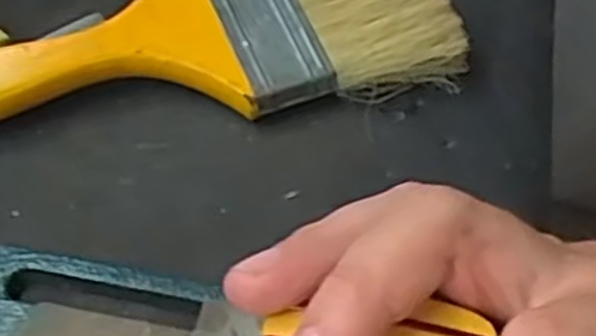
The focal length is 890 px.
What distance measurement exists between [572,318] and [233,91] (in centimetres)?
18.1

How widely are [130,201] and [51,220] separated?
2.9 centimetres

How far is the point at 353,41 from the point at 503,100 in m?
0.067

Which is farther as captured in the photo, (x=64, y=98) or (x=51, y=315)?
(x=64, y=98)

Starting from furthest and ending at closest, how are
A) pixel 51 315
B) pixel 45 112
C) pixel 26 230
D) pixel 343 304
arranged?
pixel 45 112, pixel 26 230, pixel 51 315, pixel 343 304

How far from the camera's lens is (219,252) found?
31.3 cm

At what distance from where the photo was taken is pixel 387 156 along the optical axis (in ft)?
1.119

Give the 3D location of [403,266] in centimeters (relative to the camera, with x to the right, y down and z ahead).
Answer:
(2.4, 2.3, 20.8)

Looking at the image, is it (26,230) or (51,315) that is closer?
(51,315)

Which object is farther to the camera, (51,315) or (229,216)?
(229,216)

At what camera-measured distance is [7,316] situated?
0.859 feet

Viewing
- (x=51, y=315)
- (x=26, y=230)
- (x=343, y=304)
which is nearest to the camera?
(x=343, y=304)

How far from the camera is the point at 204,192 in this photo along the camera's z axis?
1.085ft

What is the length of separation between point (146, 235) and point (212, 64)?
0.238 feet

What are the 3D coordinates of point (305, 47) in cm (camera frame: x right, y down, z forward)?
(0.3, -4.8, 35.1)

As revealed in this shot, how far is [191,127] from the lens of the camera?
0.352m

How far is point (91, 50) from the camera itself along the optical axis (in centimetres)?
34.2

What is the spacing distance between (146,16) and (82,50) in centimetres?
2.9

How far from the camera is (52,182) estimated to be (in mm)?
331

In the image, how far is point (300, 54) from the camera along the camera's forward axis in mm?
350

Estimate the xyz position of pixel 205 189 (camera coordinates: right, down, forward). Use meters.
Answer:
(-0.034, 0.008, 0.332)

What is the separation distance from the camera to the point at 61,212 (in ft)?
1.060

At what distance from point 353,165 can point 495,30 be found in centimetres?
10.7
